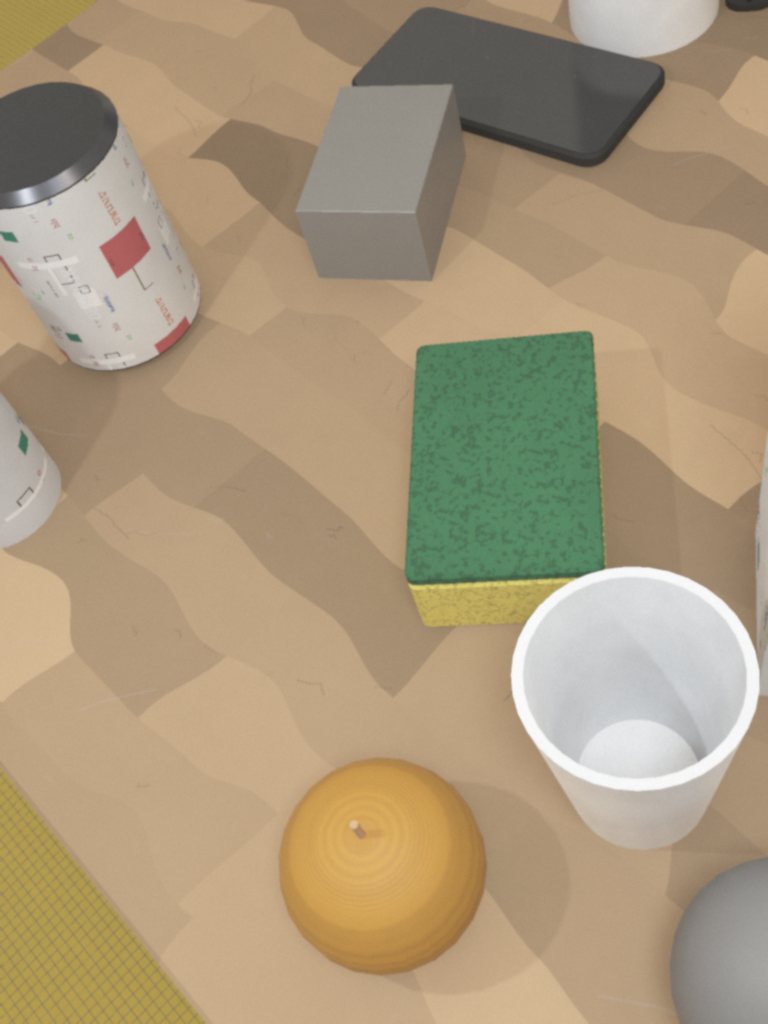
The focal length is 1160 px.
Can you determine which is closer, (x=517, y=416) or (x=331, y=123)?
(x=517, y=416)

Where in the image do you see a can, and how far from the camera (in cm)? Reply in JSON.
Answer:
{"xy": [89, 230], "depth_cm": 47.2}

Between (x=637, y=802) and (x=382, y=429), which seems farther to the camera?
(x=382, y=429)

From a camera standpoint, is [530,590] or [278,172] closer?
[530,590]

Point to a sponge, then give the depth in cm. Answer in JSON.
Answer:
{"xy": [503, 476], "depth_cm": 42.1}

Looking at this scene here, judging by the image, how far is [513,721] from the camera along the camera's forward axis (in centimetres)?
41.2

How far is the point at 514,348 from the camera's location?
45.1 cm

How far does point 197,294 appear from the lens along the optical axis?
54.8 cm

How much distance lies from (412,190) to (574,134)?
0.10m

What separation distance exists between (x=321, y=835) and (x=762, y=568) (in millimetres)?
171

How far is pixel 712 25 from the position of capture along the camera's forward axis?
589mm

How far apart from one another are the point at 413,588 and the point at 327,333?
164 mm

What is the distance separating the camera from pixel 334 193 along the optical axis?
0.51 m

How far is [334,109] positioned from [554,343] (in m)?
0.18

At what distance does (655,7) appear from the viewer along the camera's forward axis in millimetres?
563

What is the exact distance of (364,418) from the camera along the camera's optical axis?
49.8cm

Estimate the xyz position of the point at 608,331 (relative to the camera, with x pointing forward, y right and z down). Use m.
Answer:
(0.497, 0.096, -0.077)

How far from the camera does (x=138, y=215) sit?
0.49 meters

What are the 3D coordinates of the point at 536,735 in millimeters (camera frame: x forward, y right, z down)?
(315, 41, 61)
